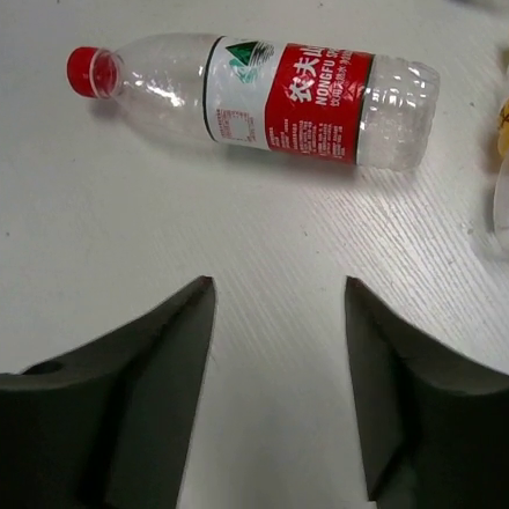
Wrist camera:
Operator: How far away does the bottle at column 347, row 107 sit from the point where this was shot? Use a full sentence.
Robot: The estimated depth of the bottle at column 347, row 107 from the camera is 238 millimeters.
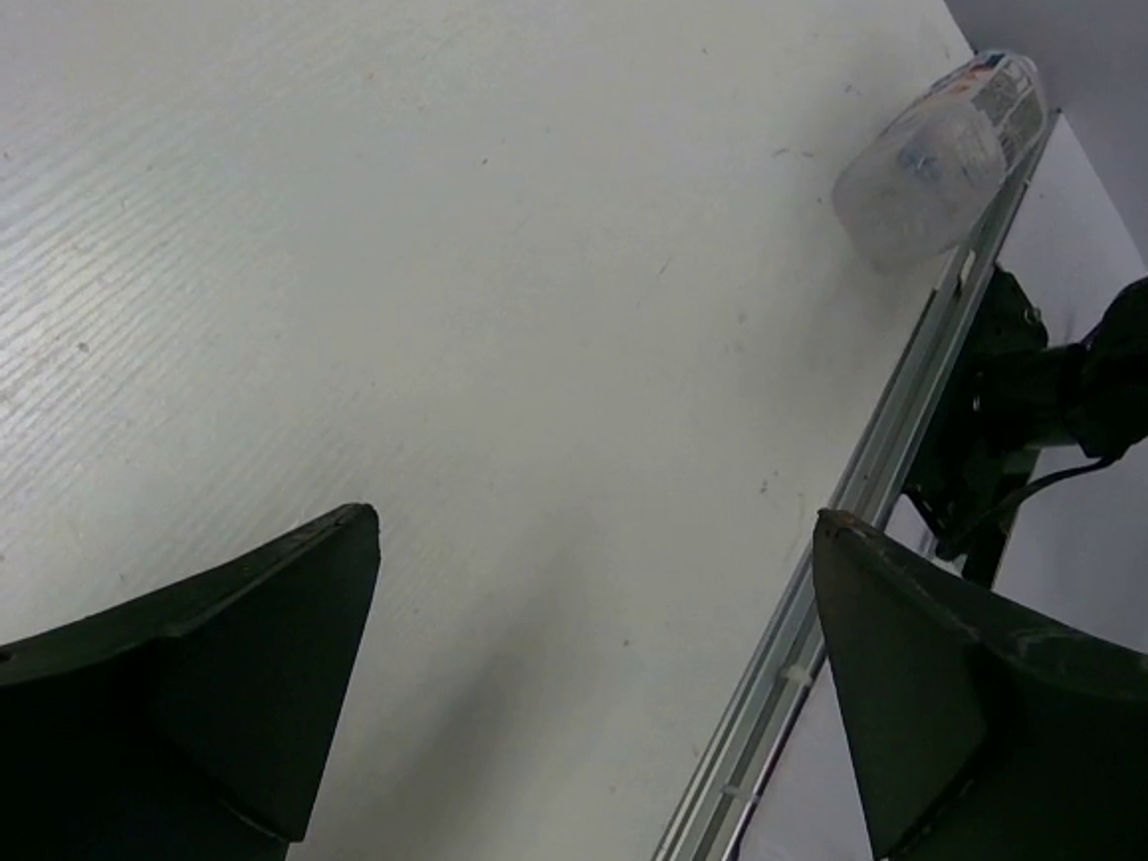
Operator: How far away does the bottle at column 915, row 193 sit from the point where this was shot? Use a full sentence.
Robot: The estimated depth of the bottle at column 915, row 193 from the camera is 435 millimeters.
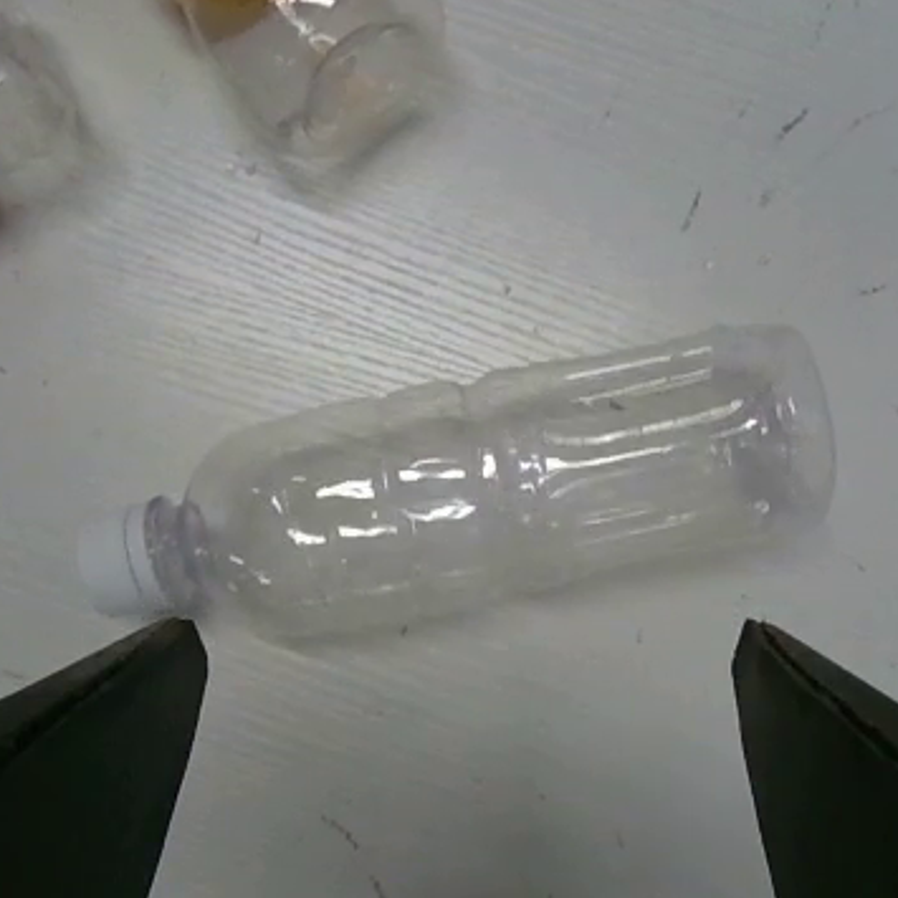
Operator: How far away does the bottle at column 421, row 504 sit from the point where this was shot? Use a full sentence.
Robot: The estimated depth of the bottle at column 421, row 504 from the camera is 318 millimeters.
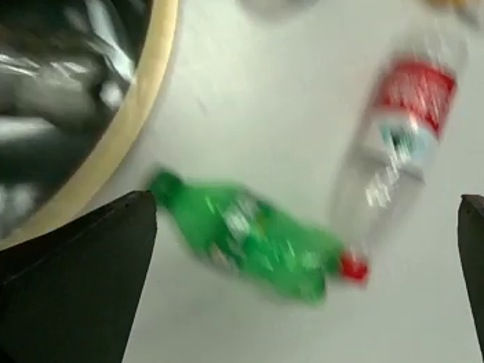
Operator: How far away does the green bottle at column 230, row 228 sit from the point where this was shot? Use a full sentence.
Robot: The estimated depth of the green bottle at column 230, row 228 from the camera is 392 millimeters.
